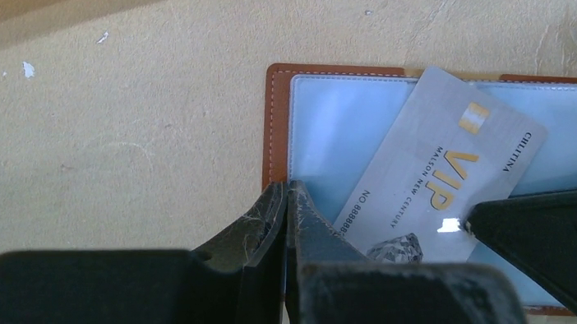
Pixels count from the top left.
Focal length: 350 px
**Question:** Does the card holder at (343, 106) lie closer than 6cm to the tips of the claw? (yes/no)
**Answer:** yes

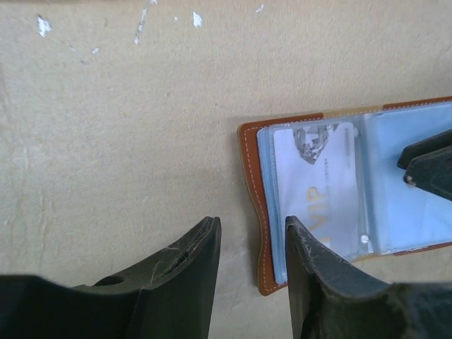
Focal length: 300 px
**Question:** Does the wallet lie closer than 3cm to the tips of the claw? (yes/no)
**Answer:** no

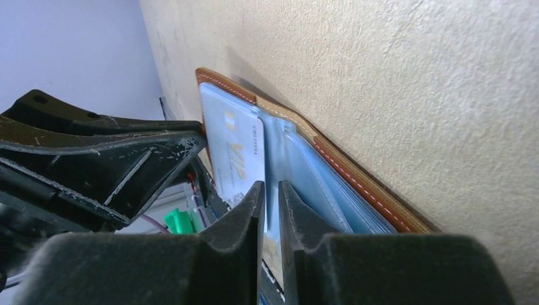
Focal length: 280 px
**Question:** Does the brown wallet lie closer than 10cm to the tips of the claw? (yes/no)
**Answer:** yes

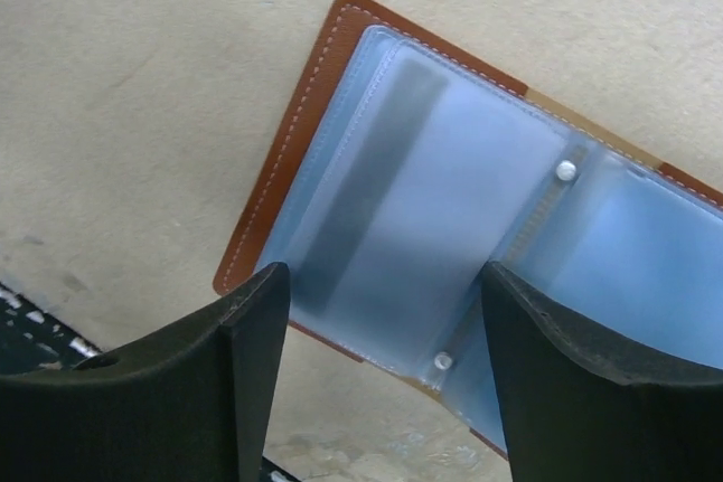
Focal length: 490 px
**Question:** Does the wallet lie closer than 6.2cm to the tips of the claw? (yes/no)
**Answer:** yes

